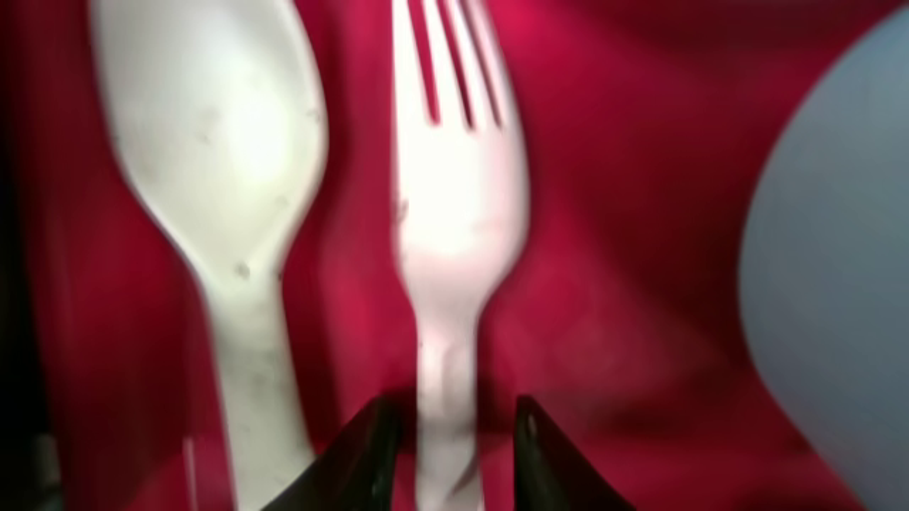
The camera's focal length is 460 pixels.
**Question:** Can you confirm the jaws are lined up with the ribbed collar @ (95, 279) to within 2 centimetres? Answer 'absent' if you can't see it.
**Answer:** absent

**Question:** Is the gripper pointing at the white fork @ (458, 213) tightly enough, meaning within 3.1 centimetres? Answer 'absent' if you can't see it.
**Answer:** Nope

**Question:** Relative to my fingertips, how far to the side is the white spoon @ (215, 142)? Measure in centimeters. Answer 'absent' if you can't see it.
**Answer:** Looks like 3.9 centimetres left.

